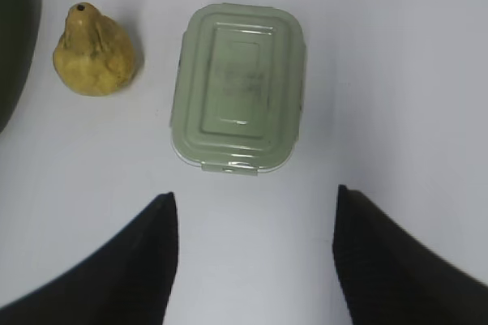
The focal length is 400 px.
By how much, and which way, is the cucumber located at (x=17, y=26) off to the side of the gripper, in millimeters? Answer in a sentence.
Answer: The horizontal offset in the image from the tool tip to the cucumber located at (x=17, y=26) is 222 mm to the left.
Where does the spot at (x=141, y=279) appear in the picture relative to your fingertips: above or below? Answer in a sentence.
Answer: The spot at (x=141, y=279) appears below the fingertips in the picture.
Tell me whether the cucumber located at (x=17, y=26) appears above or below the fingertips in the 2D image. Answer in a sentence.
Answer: In the 2D image, the cucumber located at (x=17, y=26) is above the fingertips.
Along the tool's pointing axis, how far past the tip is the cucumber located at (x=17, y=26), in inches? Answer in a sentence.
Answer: Projected onto the approach axis, the distance from the fingertips to the cucumber located at (x=17, y=26) comes to 11.7 in.
